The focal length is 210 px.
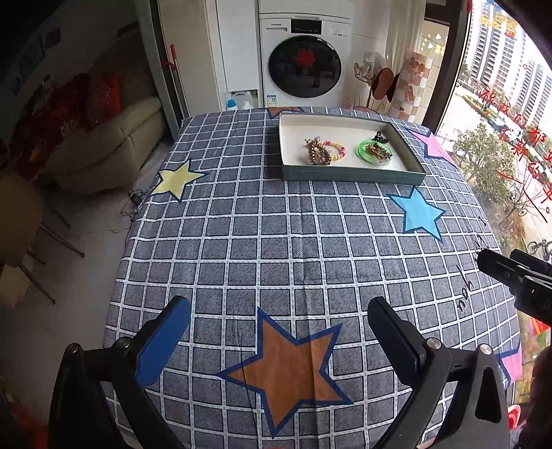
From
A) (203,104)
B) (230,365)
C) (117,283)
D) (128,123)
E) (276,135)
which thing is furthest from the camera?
(203,104)

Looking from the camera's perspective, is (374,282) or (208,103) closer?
(374,282)

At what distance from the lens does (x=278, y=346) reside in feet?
0.745

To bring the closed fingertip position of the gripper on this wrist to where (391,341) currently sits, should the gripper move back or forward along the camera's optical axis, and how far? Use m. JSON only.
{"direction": "back", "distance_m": 0.052}

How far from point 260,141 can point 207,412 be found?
498 millimetres

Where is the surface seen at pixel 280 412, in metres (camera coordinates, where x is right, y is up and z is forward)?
(0.003, -0.202, 0.182)

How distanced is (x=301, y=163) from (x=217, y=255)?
23.1cm

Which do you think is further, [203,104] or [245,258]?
[203,104]

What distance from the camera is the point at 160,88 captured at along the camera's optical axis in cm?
92.0

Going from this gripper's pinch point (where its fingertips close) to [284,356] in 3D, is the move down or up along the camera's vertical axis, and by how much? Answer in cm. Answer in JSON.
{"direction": "down", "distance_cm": 10.5}

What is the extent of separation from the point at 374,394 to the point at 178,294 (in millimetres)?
287

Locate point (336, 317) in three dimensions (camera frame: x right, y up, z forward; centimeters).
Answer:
(7.2, -10.0, 24.3)

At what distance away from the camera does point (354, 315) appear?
0.243m

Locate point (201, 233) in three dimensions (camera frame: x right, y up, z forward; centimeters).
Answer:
(-11.8, 0.4, 31.2)

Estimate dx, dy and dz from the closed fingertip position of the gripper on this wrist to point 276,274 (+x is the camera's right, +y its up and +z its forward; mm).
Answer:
(-2, -15, 146)

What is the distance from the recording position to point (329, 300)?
0.255 m

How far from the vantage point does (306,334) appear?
0.767ft

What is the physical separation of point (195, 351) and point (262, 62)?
1.571 metres

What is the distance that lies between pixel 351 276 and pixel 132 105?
4.439ft

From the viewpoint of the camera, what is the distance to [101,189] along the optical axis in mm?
1001

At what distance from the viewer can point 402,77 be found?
776mm

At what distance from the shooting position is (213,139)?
45.5 centimetres

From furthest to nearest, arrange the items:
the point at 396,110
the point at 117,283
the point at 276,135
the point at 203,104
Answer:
1. the point at 203,104
2. the point at 396,110
3. the point at 276,135
4. the point at 117,283

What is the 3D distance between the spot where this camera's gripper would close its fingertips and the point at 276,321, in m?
0.132

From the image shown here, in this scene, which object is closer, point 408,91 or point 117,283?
point 117,283

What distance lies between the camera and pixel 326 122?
0.464 metres

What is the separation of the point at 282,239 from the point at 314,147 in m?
0.197
